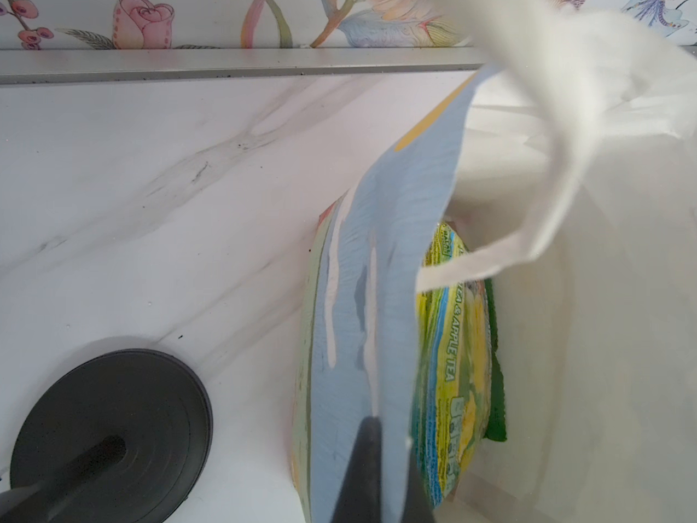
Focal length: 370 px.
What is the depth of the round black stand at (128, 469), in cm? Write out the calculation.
Physical span ≈ 11.3 cm
Opposite edges: (68, 373), (161, 522)
Apparent span = √((161 − 68)² + (522 − 373)²) = 176 px
Depth = focal length × physical span / apparent span = 370 × 11.3 / 176 = 23.8 cm
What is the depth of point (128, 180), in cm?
29.5
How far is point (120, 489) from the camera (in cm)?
24.2
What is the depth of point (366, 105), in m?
0.379
